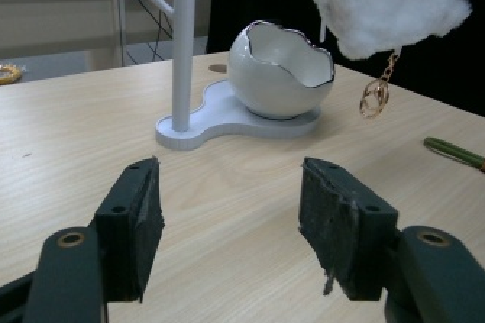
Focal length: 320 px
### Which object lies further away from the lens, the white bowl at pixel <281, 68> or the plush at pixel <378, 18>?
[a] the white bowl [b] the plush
[a] the white bowl

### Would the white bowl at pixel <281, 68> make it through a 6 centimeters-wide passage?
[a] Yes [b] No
[b] No

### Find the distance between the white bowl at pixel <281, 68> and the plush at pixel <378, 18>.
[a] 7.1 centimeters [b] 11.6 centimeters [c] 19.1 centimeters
[b] 11.6 centimeters

